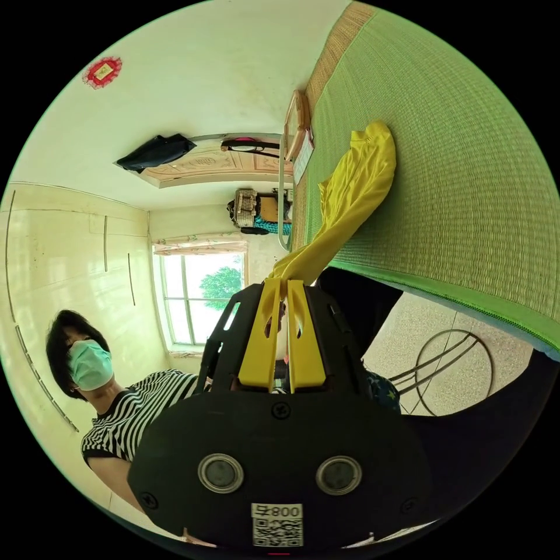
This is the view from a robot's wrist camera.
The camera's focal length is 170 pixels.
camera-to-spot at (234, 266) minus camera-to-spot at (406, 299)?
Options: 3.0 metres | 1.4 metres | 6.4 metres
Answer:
3.0 metres
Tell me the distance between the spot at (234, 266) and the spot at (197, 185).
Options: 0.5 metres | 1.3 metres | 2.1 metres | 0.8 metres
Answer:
2.1 metres
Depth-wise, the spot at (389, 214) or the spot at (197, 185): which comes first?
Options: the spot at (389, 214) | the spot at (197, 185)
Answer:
the spot at (389, 214)
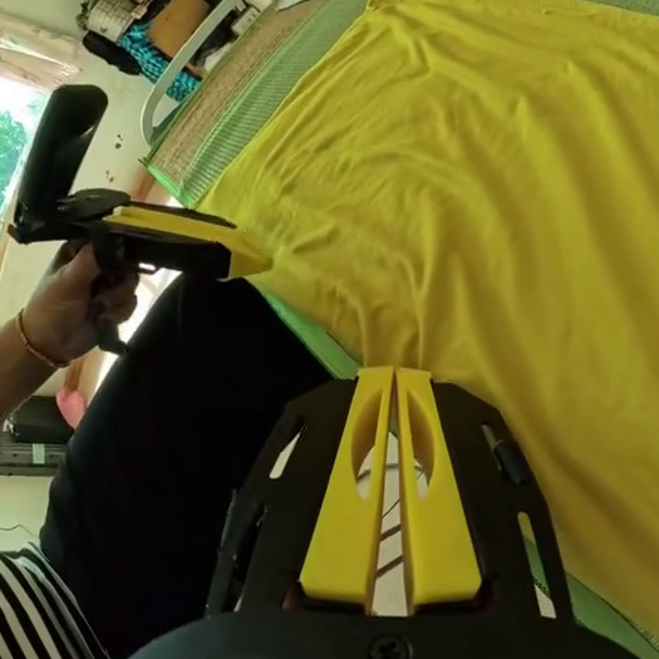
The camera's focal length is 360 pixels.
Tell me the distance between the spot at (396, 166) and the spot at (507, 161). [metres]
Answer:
0.1 metres.
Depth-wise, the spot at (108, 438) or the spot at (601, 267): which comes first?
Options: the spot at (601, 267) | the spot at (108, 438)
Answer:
the spot at (601, 267)
